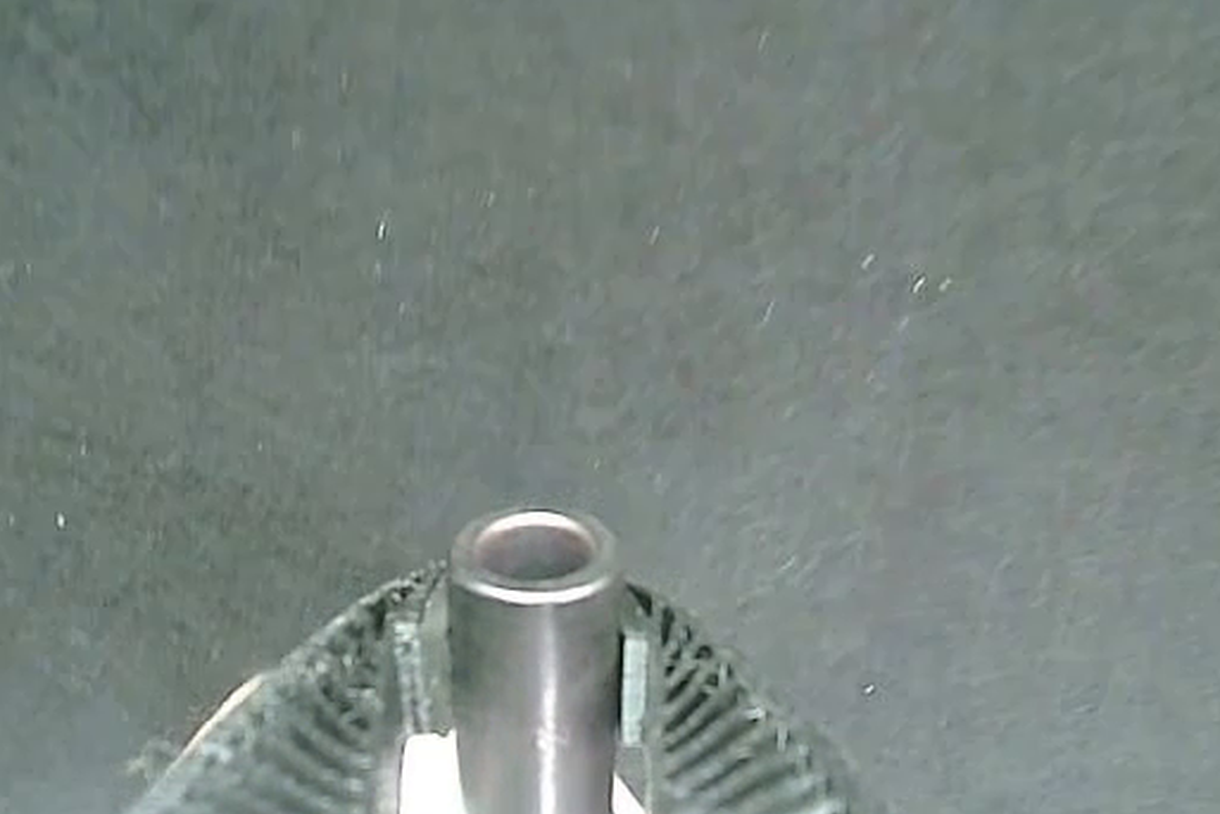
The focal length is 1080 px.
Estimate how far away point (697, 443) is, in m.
0.230
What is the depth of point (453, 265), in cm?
21.8
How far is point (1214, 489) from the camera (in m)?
0.238
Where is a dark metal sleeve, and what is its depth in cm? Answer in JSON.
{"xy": [552, 674], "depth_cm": 11.9}
